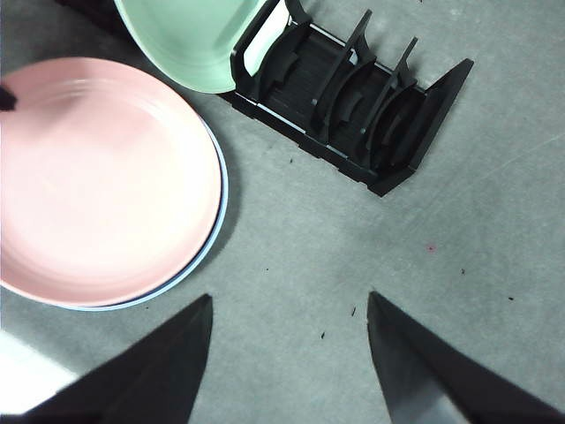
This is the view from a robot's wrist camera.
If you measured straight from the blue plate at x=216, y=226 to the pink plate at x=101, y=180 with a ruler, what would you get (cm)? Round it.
11 centimeters
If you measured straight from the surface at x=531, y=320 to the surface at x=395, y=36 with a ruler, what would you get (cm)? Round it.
32 centimeters
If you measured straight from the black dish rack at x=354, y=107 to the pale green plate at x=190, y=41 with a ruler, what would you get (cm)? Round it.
16 centimeters
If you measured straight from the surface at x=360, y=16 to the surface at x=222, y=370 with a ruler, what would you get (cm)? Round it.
38 centimeters
